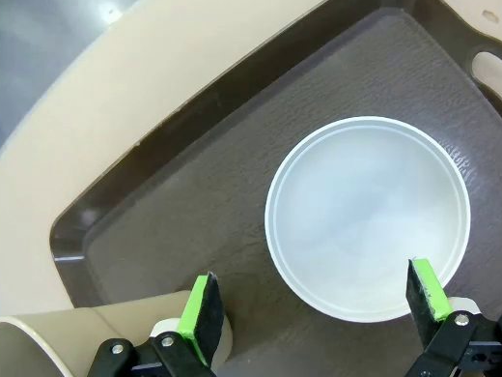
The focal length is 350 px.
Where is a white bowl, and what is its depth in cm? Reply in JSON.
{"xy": [367, 212], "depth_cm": 23.2}
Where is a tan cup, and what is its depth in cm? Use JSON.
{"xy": [25, 348], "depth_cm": 12.1}
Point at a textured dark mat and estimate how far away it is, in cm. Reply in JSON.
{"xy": [371, 77], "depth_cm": 25.7}
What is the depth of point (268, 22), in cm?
28.6
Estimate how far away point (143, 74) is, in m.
0.301
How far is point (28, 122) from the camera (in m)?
0.325
